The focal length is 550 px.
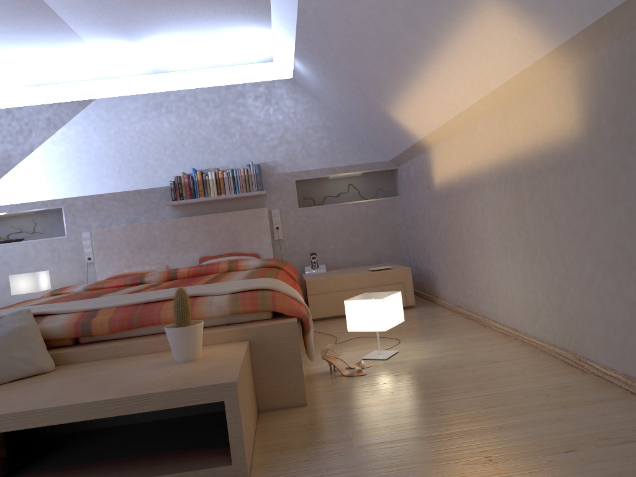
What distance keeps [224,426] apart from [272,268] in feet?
7.35

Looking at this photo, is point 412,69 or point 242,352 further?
point 412,69

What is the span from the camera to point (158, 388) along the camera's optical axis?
1.68 metres

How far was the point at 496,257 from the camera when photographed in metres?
3.16

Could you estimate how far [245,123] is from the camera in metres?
5.29

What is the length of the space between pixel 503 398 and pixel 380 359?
2.93 ft

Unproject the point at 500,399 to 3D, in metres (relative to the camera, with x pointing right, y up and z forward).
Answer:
(0.69, -0.61, 2.09)

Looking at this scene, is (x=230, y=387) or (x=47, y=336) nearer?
(x=230, y=387)

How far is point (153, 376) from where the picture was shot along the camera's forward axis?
1.84 m

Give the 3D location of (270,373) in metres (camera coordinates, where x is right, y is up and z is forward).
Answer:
(-0.20, -0.56, 2.30)

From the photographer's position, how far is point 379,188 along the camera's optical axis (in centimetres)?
550

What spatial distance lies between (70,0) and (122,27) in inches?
21.3

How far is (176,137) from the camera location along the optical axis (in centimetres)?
525

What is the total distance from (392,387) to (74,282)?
3.83m

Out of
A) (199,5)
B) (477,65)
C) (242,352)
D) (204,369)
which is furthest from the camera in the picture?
(199,5)

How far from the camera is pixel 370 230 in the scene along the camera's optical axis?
212 inches

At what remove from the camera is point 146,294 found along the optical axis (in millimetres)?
2802

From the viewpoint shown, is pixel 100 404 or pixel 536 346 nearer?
pixel 100 404

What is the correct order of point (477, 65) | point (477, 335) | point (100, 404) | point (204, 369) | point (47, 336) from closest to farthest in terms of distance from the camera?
point (100, 404), point (204, 369), point (47, 336), point (477, 65), point (477, 335)

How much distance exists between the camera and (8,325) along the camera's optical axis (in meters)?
2.20

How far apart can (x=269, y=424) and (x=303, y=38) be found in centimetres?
296

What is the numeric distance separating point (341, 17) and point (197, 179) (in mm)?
2306

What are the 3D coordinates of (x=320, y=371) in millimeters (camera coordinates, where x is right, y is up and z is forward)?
(11, -685, 2832)
